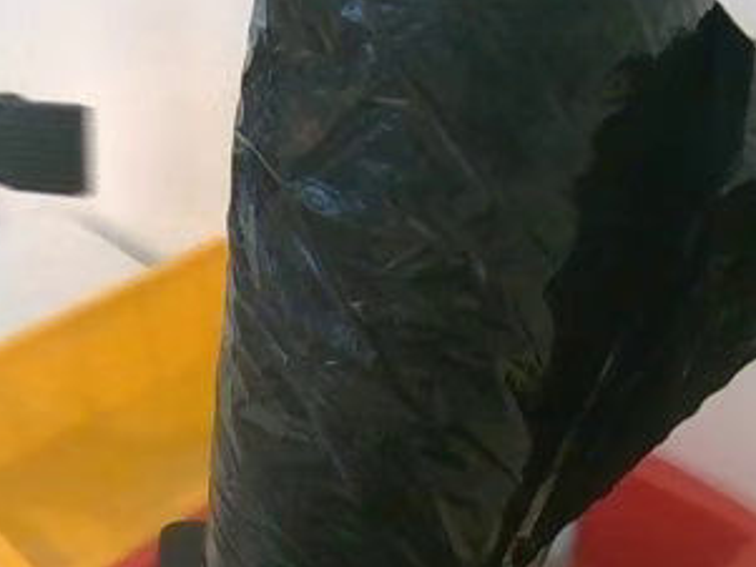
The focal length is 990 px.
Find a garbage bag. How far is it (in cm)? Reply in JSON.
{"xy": [536, 196], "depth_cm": 7.6}
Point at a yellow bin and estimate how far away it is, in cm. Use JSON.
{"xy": [43, 452], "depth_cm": 54.5}
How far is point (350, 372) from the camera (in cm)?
8.8
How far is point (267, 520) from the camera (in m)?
0.103
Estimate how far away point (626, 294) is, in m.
0.083
